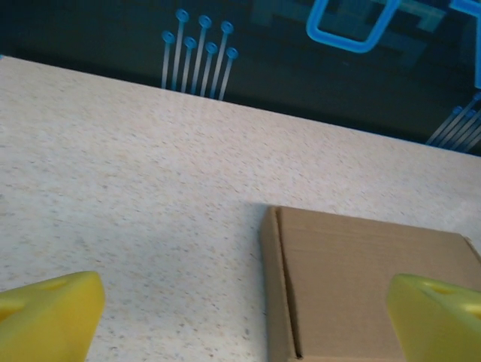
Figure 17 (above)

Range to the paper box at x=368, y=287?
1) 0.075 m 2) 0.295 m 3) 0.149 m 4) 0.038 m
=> 2
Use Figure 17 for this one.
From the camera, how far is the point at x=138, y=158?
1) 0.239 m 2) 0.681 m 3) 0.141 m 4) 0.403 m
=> 4
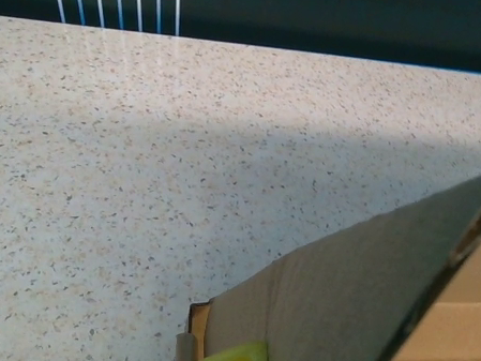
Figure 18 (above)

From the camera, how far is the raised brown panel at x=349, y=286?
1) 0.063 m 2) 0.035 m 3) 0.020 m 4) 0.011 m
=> 1
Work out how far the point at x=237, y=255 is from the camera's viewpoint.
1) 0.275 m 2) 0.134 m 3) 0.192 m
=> 1
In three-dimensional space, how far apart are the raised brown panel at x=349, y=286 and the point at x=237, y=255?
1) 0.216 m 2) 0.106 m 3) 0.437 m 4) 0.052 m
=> 1
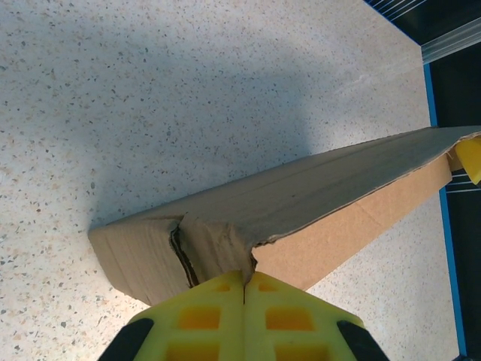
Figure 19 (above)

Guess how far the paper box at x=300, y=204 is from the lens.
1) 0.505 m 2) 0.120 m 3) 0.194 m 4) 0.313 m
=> 2
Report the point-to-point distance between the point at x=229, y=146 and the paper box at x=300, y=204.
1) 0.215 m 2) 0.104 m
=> 1
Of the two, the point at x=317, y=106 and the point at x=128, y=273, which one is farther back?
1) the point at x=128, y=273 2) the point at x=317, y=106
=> 2
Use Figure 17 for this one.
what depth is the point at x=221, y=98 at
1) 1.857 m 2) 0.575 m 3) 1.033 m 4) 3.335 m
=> 2
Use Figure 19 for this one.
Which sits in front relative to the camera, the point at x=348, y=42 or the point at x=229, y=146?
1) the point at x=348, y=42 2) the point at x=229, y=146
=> 2
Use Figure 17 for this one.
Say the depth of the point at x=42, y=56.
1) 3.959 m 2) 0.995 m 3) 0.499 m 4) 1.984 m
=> 3
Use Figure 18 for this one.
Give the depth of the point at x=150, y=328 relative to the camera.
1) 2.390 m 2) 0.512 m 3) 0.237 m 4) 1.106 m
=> 3
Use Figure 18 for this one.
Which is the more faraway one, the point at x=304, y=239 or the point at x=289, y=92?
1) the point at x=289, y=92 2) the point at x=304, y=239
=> 1
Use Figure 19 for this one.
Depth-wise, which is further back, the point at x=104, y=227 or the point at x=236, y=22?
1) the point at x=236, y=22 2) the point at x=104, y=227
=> 1
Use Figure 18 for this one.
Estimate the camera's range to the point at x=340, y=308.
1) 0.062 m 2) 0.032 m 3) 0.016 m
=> 1
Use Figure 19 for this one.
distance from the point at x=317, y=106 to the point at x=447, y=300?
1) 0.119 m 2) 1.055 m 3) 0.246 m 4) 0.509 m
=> 4
